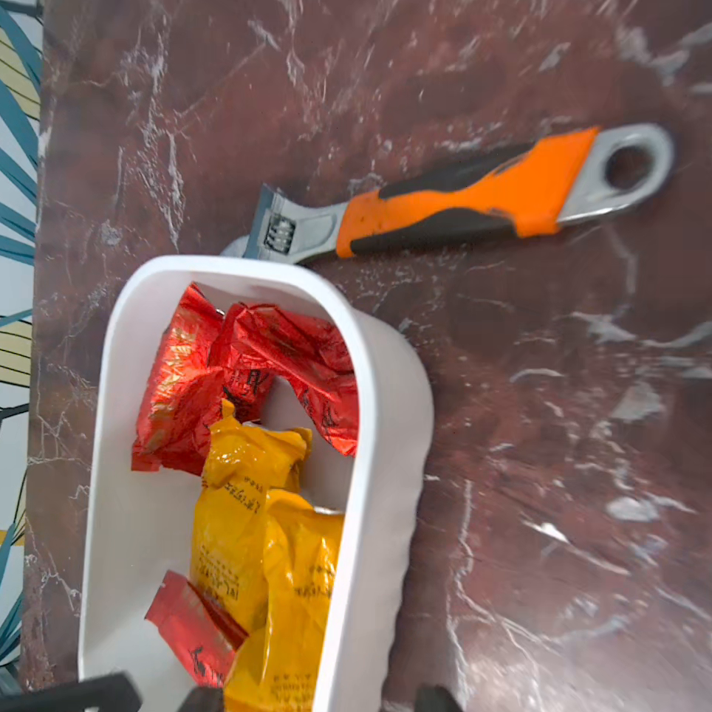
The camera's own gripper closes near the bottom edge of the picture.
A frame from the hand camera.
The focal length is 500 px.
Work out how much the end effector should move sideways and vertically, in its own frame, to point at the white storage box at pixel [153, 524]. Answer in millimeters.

To line the gripper up with the white storage box at pixel [153, 524] in its own frame, it should move 93 mm left and 83 mm down.

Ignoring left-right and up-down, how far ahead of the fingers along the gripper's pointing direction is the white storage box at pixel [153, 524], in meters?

The white storage box at pixel [153, 524] lies ahead of the gripper tips, along the gripper axis, by 0.165 m.

